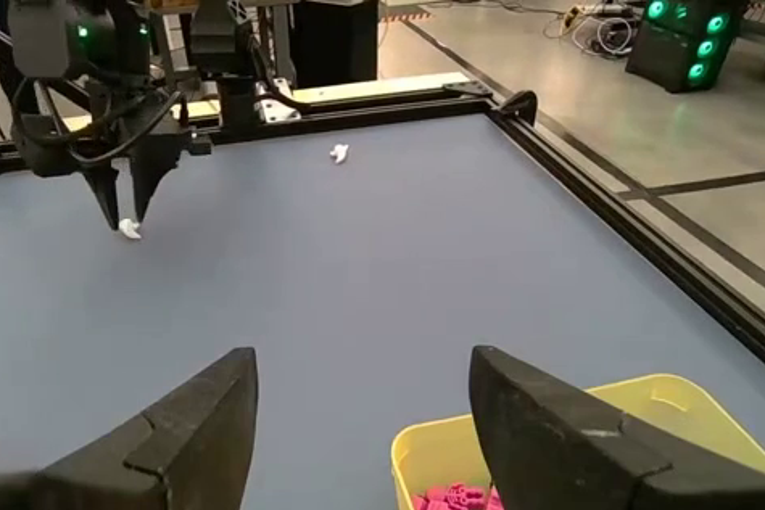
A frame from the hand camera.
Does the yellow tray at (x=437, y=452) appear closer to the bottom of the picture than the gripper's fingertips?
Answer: yes
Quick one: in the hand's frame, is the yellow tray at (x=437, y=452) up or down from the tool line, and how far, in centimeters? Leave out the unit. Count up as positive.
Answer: -14
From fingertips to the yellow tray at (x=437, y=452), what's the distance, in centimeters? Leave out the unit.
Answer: 22
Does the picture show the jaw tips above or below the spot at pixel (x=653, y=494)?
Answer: above
